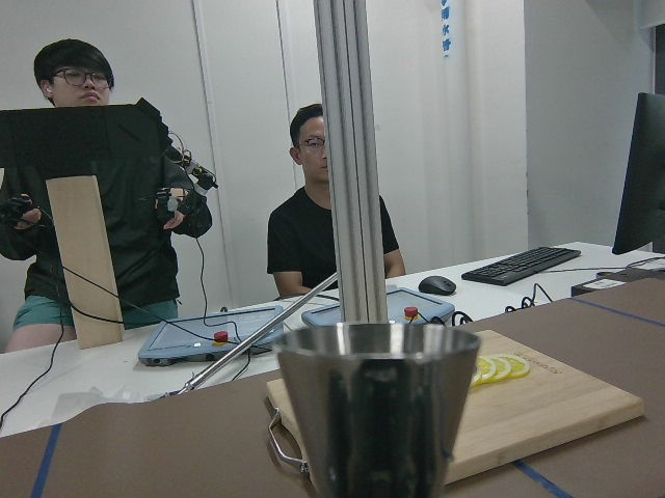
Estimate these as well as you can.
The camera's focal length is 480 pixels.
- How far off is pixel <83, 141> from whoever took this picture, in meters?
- It's roughly 1.065m from the lens.
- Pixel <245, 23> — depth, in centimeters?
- Looks like 243.0cm.
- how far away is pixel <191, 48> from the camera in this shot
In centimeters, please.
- Pixel <191, 48> sits about 234.0cm away.
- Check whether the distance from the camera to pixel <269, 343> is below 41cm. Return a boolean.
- False
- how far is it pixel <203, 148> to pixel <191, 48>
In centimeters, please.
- 48.0cm
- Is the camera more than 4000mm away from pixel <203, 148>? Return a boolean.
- False
